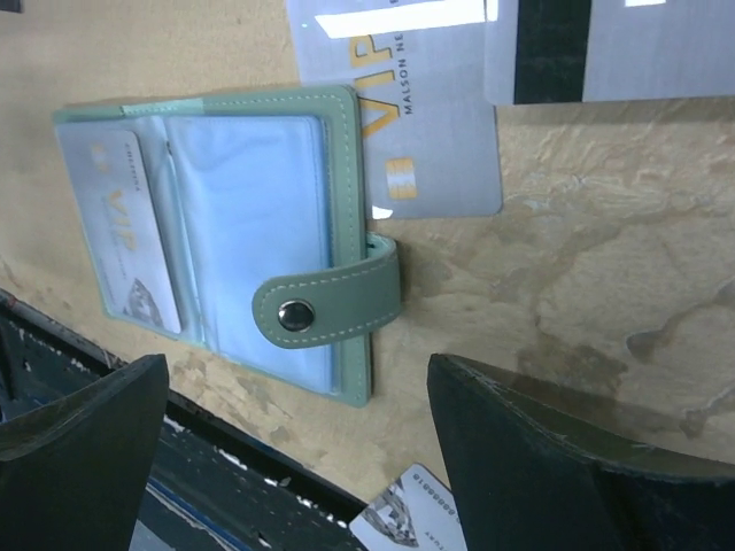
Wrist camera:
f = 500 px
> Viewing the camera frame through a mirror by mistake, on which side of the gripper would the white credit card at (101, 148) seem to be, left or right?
right
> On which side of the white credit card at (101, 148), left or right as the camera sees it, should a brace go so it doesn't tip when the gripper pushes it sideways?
left
